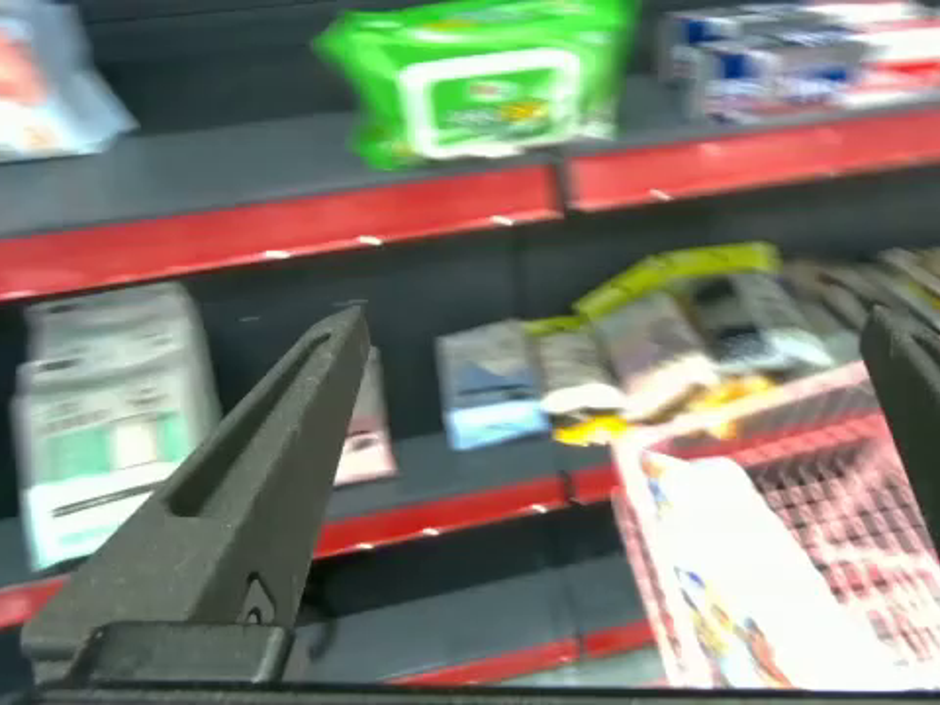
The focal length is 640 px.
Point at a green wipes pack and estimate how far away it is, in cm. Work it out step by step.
Location: (476, 73)
Edge pixels: (356, 93), (623, 62)
Size in pixels = √((623 − 356)² + (93 − 62)²) = 269 px
True size ≈ 19.3 cm
Depth = focal length × true size / size in pixels = 640 × 19.3 / 269 = 45.9 cm
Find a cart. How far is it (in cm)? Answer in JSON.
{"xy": [839, 488], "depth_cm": 74.2}
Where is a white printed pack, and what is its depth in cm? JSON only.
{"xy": [723, 576], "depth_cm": 47.8}
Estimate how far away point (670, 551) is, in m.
0.501
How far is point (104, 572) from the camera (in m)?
0.070
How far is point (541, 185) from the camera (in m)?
0.500
